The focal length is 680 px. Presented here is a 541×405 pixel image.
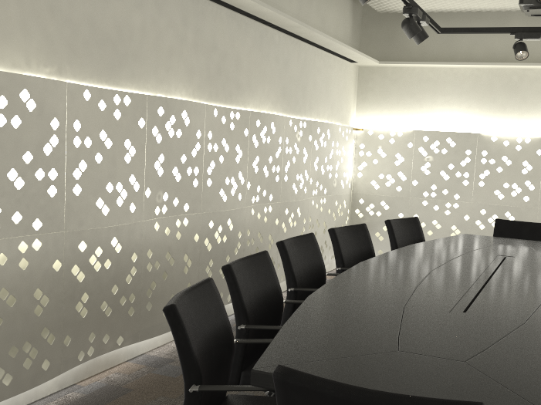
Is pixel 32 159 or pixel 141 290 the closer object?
pixel 32 159

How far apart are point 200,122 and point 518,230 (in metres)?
2.40

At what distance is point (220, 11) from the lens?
14.1ft

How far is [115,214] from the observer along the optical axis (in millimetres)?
3362

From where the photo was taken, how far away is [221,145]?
14.2 feet

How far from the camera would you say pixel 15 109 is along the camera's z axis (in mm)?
2748

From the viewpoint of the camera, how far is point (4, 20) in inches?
109

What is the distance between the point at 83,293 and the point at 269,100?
2.34m

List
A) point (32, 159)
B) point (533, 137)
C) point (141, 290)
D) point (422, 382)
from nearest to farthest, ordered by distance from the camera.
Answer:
point (422, 382), point (32, 159), point (141, 290), point (533, 137)

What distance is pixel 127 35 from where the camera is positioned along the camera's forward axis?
3.47m

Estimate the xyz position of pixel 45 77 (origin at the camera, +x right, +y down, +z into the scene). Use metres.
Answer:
(-0.95, -0.53, 2.98)

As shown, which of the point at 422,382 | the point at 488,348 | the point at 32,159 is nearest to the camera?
the point at 422,382

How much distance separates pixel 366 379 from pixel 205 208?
106 inches

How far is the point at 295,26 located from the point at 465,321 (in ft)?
10.2

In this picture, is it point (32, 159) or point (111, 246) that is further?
point (111, 246)

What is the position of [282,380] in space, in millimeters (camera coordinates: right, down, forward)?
(23, 352, 1341)

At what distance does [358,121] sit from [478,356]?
17.3ft

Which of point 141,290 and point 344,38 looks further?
point 344,38

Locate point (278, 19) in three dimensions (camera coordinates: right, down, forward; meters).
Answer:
(0.05, -1.22, 4.61)

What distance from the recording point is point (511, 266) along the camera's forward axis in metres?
3.37

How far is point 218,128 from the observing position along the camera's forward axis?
428 cm

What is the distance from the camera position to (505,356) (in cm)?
184

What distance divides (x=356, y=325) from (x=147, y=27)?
7.18 ft
